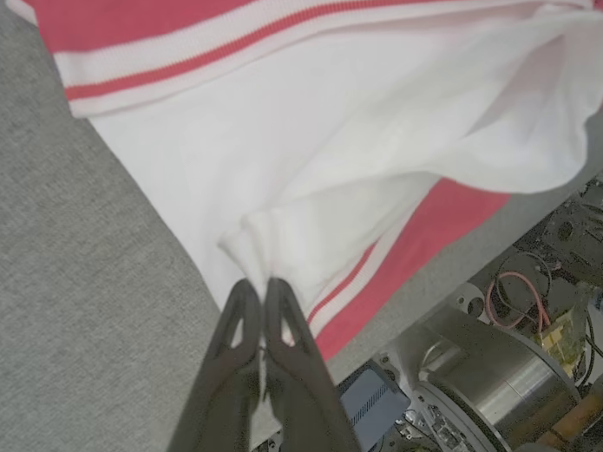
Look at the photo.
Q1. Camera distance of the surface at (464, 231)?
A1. From where the picture was taken, the surface at (464, 231) is about 0.212 metres away.

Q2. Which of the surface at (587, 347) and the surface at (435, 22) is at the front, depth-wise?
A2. When the surface at (587, 347) and the surface at (435, 22) are compared by distance to the camera, the closer is the surface at (435, 22).

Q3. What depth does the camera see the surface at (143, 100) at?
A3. In this image, the depth of the surface at (143, 100) is roughly 0.138 metres.

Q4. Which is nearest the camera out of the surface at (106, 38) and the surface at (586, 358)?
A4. Between the surface at (106, 38) and the surface at (586, 358), the lens is nearest to the surface at (106, 38).

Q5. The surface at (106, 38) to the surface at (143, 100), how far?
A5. A straight line from the surface at (106, 38) to the surface at (143, 100) would be 0.021 metres long.

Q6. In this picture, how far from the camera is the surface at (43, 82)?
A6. In camera coordinates, the surface at (43, 82) has a depth of 0.130 metres.

